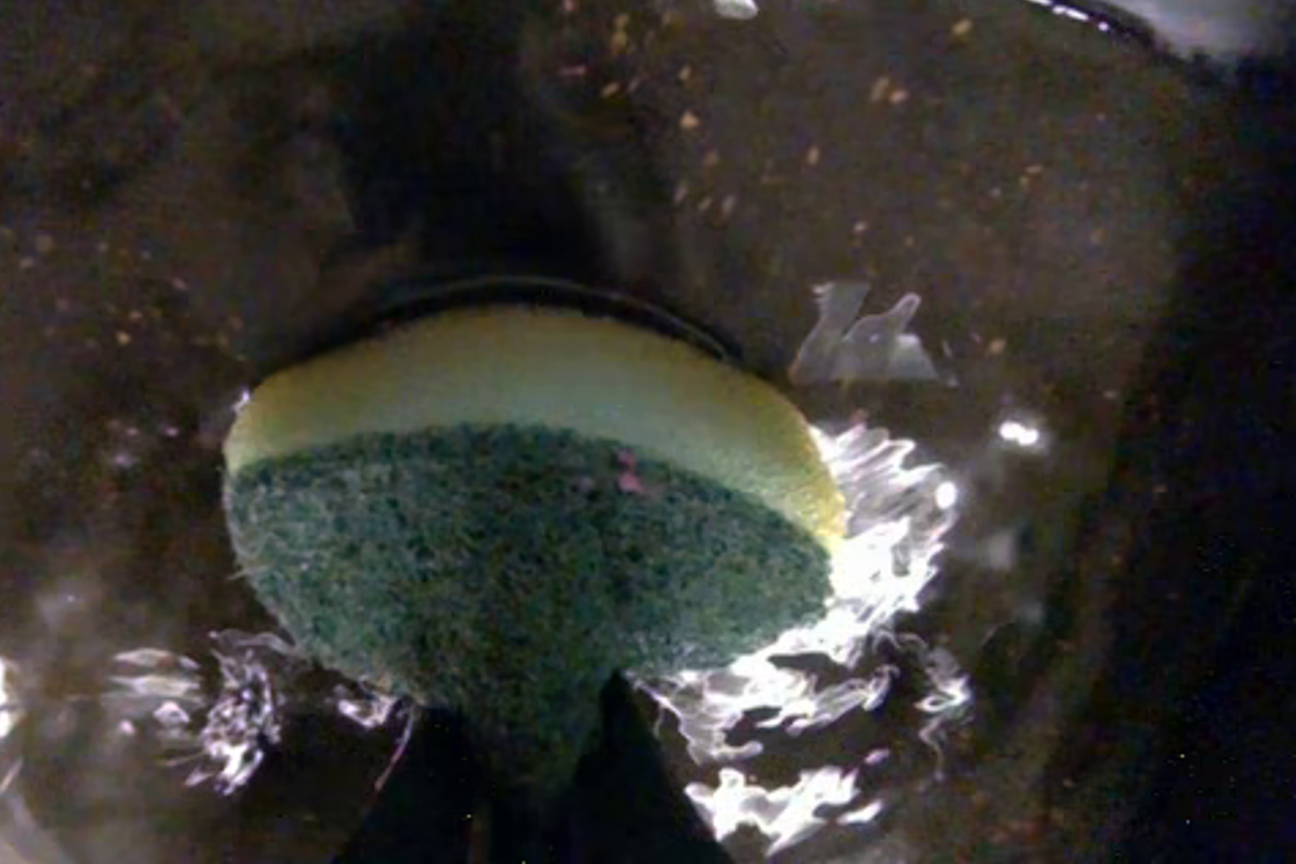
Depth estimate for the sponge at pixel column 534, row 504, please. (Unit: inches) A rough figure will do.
~3 inches

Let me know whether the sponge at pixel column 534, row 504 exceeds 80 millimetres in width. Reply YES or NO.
NO

